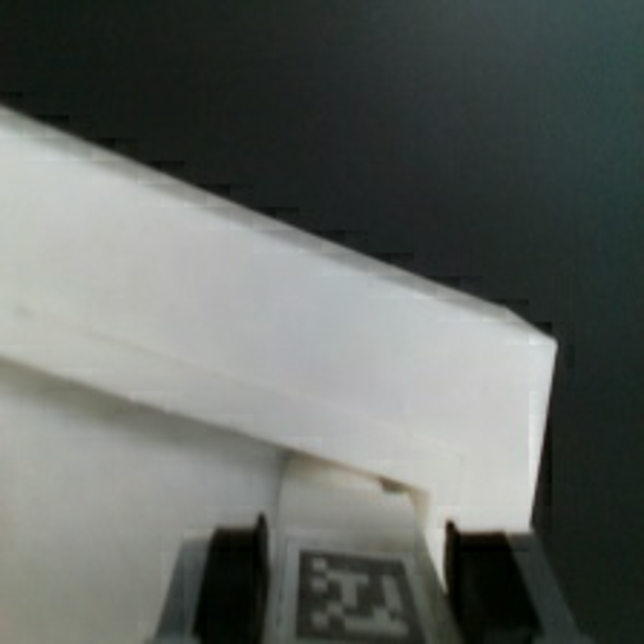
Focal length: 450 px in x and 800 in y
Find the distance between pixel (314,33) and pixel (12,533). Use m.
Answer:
0.116 m
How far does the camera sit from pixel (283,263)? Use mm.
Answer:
101 mm
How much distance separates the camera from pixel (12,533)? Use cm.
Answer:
12.8 cm
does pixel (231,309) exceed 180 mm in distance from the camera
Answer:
no
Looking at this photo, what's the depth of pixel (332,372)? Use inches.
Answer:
4.1 in
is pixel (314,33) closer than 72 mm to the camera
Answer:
no
